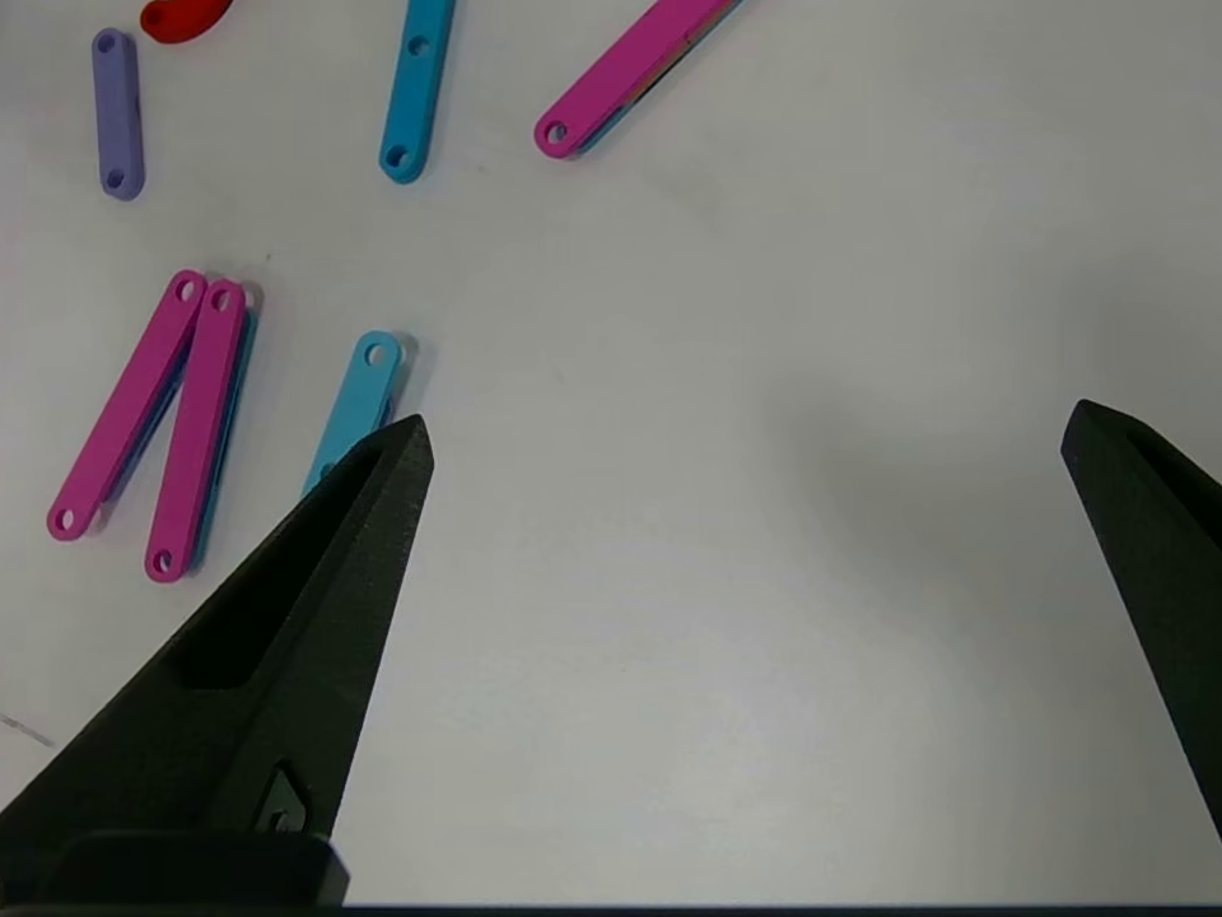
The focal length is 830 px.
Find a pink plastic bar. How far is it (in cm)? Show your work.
Pixel: (121, 424)
Opposite edges: (60, 539), (200, 275)
Size in pixels = sqrt((200 - 60)**2 + (539 - 275)**2) = 299 px
Real size ~ 13.0 cm
Distance from the camera = focal length * real size / size in pixels = 830 * 13.0 / 299 = 36.1 cm
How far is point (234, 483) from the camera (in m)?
0.350
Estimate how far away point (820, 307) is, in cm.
29.9
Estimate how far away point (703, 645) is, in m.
0.291
